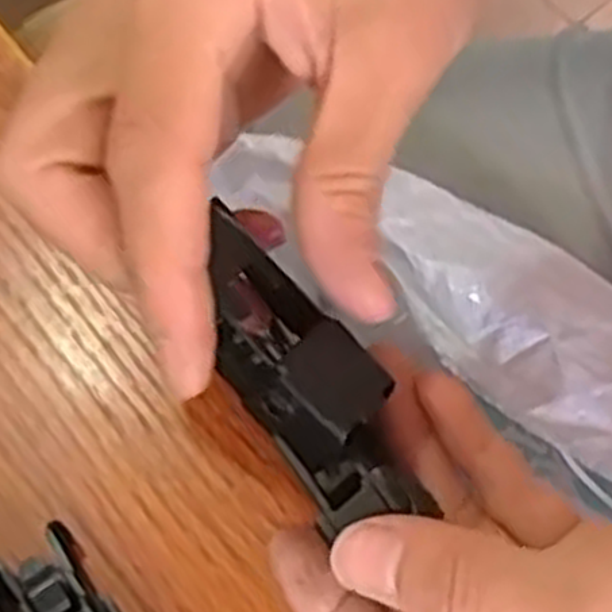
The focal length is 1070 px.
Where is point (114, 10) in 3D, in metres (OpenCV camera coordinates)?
(-0.034, -0.053, 0.209)

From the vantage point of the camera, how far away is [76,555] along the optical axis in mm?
252

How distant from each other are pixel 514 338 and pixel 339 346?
15.3cm

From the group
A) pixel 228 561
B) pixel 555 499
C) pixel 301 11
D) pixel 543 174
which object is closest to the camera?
pixel 301 11

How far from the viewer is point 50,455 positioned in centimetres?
26.6

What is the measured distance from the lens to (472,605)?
184mm

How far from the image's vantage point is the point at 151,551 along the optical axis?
0.836ft

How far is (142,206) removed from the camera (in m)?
0.190

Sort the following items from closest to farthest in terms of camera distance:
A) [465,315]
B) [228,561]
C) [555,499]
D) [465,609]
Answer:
1. [465,609]
2. [555,499]
3. [228,561]
4. [465,315]

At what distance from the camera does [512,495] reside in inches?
8.93

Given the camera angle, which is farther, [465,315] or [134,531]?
[465,315]

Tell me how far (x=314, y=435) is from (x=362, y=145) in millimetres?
57

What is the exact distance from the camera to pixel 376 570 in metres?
0.198

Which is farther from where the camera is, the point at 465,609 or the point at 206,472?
the point at 206,472

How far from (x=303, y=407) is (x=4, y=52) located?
0.160 m

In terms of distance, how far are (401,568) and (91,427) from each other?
0.342 feet

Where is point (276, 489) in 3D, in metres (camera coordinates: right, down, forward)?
(-0.007, 0.045, 0.260)

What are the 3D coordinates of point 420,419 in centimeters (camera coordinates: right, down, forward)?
(2.5, 2.4, 22.7)

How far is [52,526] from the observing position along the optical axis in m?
0.253

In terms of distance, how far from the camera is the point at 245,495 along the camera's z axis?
0.261 metres

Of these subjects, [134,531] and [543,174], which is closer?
[134,531]

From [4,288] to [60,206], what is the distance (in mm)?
87
